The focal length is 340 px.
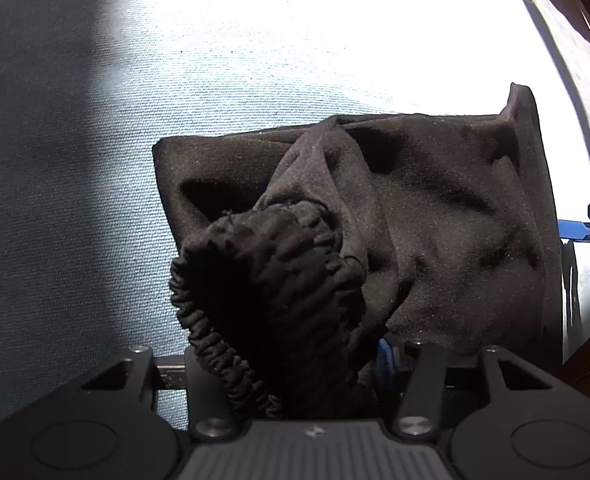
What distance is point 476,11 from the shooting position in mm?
238

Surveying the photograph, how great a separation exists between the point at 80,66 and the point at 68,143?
0.119 feet

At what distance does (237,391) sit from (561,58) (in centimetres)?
56.3

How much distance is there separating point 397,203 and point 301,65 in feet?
0.268

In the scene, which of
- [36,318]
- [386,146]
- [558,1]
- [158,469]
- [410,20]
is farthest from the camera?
[558,1]

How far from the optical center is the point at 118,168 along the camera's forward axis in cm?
12.1

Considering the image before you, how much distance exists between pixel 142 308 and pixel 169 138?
0.215ft

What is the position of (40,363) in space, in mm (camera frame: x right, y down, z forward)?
(-104, 49, 104)

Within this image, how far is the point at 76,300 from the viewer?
11.3 centimetres

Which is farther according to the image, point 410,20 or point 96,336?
point 410,20

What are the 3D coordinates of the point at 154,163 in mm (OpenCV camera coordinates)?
(-54, -29, 123)

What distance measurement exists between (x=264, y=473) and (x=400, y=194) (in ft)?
0.436

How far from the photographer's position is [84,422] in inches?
2.04

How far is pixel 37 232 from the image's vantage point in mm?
108

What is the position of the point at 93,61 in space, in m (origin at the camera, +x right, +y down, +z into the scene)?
(-0.089, -0.077, 0.116)

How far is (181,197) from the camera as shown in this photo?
11.8 centimetres

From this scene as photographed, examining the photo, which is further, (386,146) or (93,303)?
(386,146)

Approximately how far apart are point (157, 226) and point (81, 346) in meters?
0.058

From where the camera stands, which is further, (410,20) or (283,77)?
(410,20)

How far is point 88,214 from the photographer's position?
0.380 feet

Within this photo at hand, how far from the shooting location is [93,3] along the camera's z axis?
114 millimetres

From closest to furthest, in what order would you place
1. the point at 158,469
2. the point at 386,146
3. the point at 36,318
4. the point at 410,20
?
the point at 158,469
the point at 36,318
the point at 386,146
the point at 410,20

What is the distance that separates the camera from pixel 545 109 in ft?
0.876
